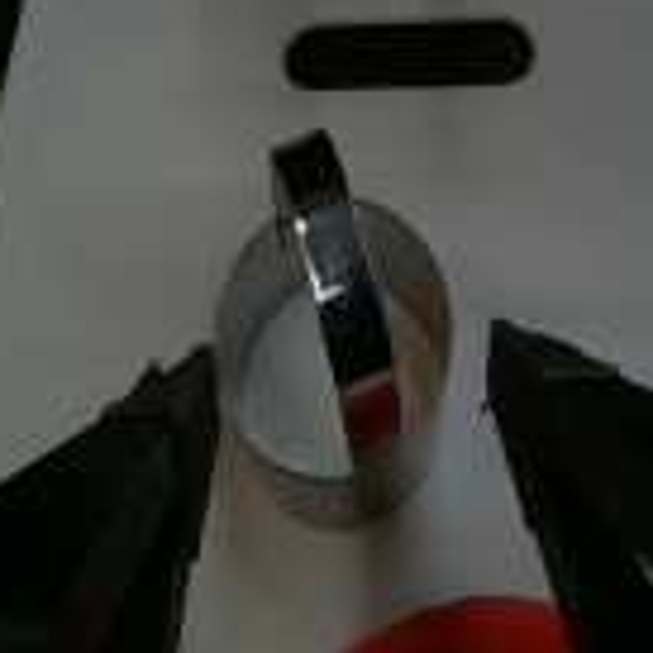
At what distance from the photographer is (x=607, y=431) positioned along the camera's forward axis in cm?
9.9

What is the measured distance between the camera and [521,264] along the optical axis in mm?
222

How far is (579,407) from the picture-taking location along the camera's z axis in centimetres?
10.7

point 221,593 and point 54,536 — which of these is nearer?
point 54,536

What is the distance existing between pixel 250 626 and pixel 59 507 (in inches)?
4.35

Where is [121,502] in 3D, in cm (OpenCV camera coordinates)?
(-2.5, 1.6, 9.0)

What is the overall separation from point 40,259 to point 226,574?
9.9 centimetres

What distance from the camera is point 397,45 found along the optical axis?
25.6 centimetres

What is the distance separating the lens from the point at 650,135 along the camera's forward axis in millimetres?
235

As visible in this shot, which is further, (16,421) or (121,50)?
(121,50)

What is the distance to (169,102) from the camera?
253 millimetres

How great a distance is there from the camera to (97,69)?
0.857 ft

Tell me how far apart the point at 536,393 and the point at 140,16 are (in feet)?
0.663

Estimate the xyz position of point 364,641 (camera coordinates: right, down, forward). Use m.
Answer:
(0.009, 0.055, 0.176)

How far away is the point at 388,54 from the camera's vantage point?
254 millimetres

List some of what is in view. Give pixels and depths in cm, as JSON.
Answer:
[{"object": "white board", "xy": [135, 150], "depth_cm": 24.7}]

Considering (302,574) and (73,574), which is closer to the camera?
(73,574)

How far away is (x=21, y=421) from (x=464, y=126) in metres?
0.153
